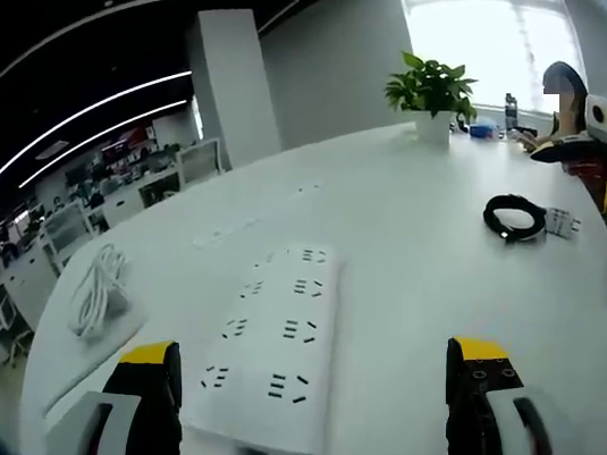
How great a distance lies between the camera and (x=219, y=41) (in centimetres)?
219.4

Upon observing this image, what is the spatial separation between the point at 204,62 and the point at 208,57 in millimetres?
86

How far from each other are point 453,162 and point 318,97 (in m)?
2.720

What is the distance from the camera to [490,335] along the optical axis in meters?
0.132

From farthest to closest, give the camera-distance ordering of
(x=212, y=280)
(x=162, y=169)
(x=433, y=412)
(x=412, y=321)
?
(x=162, y=169) → (x=212, y=280) → (x=412, y=321) → (x=433, y=412)

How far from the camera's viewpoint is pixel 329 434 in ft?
0.351

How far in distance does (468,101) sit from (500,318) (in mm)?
822

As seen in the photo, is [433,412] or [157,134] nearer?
[433,412]

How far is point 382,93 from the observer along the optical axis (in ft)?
7.030

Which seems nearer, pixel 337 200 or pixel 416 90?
pixel 337 200

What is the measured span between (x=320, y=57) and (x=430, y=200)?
2961 millimetres

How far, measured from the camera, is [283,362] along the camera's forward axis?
0.443 feet

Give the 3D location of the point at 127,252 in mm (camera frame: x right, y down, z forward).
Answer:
(-387, 52, 423)

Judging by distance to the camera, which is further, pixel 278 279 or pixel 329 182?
pixel 329 182

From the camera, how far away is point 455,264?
0.701ft

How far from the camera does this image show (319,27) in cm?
223.3

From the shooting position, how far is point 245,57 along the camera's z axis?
2490mm

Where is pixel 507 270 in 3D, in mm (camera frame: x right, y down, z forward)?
(213, 43, 180)

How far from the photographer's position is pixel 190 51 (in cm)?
236.3

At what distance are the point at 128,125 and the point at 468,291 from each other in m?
5.839

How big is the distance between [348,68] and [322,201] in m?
2.593

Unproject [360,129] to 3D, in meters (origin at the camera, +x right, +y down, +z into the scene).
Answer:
(0.646, -1.125, 2.553)

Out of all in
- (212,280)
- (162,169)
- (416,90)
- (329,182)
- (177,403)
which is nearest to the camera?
(177,403)
